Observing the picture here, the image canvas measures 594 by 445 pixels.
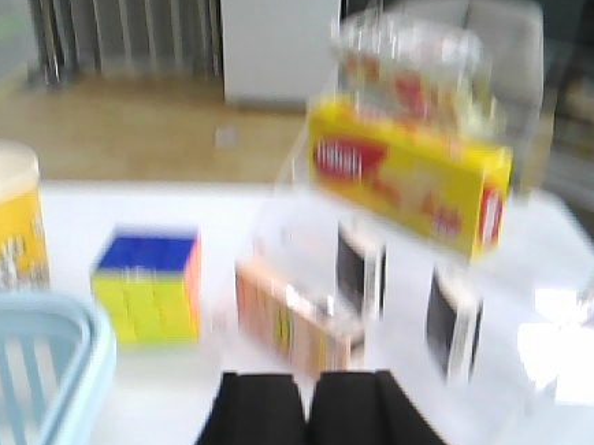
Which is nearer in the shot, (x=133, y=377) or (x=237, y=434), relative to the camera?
(x=237, y=434)

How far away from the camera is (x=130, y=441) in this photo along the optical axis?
562 millimetres

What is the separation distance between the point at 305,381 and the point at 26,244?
0.951 ft

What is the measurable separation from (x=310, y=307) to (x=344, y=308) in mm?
31

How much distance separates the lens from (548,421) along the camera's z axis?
23.41 inches

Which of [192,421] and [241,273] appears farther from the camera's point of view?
[241,273]

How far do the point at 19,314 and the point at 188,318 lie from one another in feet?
0.764

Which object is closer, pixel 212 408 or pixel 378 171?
pixel 212 408

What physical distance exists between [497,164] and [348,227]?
0.454ft

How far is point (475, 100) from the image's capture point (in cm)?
55.3

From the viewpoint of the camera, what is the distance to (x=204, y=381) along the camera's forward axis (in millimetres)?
623

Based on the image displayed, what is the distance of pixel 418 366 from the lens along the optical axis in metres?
0.644

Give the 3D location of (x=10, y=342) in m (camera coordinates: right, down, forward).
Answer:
(-0.186, 0.078, 0.437)

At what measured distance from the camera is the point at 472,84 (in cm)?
54.6

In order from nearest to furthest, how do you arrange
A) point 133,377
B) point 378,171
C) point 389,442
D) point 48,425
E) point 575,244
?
point 389,442 → point 48,425 → point 378,171 → point 133,377 → point 575,244

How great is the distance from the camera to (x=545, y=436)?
1.899 ft

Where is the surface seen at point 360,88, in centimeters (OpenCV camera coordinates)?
(5.8, -12.1, 61.4)

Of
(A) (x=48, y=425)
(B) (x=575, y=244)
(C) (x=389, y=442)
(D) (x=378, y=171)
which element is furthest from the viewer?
(B) (x=575, y=244)

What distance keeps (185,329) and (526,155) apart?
1.151ft

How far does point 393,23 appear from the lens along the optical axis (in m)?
0.600

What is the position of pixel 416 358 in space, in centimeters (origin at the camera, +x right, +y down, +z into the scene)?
(11.6, 13.2, 65.2)

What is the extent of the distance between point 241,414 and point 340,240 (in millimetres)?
488

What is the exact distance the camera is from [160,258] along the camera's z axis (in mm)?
644
